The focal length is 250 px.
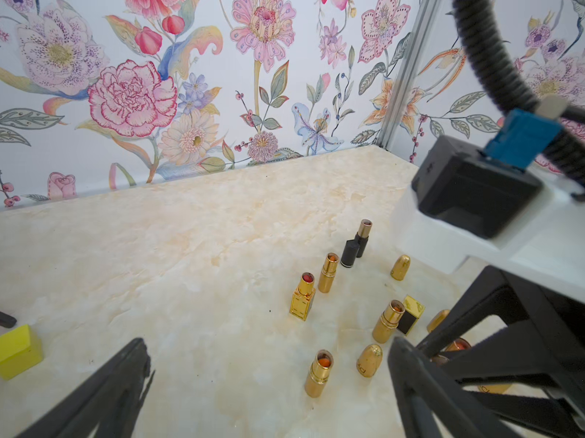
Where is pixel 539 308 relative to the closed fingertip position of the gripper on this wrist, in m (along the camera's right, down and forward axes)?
(0.117, -0.011, 0.024)

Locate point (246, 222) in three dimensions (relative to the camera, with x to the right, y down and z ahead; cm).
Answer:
(-9.0, 0.5, 46.0)

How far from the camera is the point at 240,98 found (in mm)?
562

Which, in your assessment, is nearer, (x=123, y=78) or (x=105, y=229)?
(x=105, y=229)

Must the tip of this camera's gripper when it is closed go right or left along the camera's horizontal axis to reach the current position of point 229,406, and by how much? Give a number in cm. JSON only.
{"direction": "left", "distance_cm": 5.4}

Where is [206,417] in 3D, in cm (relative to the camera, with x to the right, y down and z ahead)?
(-8.3, 17.7, 23.1)

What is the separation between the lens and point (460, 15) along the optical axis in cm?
8.7

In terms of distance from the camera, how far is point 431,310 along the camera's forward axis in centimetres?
37.0

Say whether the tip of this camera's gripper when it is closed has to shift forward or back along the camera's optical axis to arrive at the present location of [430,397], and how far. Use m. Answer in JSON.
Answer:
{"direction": "back", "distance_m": 0.018}

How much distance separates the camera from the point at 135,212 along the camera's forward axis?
1.419 feet

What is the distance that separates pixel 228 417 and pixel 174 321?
120mm

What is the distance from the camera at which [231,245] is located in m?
0.41

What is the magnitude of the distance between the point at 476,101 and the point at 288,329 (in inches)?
28.87

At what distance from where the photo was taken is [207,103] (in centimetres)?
52.8

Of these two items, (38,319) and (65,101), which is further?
(65,101)

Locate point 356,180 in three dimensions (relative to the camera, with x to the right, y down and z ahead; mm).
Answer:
(158, -92, 644)

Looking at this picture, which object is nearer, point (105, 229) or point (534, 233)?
point (534, 233)

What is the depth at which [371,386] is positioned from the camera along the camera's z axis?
280 mm

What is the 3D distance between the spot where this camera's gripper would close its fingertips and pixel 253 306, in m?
0.24

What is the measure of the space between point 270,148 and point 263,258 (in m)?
0.38

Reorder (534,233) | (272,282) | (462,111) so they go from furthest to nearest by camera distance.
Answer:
(462,111)
(272,282)
(534,233)

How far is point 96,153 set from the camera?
45.8cm

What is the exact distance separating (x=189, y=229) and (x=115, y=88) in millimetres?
285

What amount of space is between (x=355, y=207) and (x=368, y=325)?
26.8 cm

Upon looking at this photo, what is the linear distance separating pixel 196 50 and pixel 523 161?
1.787 ft

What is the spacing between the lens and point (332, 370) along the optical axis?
28.5 cm

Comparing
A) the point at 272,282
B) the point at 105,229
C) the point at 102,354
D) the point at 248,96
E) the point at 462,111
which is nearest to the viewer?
the point at 102,354
